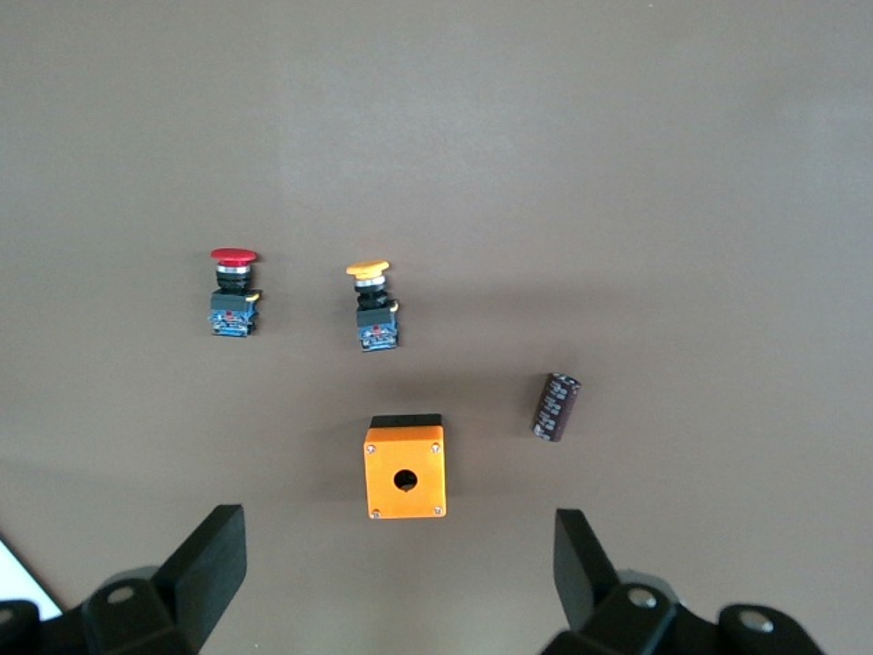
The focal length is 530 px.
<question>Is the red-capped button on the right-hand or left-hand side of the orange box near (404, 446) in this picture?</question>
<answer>left</answer>
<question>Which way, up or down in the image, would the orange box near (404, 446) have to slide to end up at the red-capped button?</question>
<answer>up</answer>
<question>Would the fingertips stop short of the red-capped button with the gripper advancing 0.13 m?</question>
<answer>Yes.</answer>
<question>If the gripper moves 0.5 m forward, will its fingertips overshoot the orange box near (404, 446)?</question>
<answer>Yes.</answer>
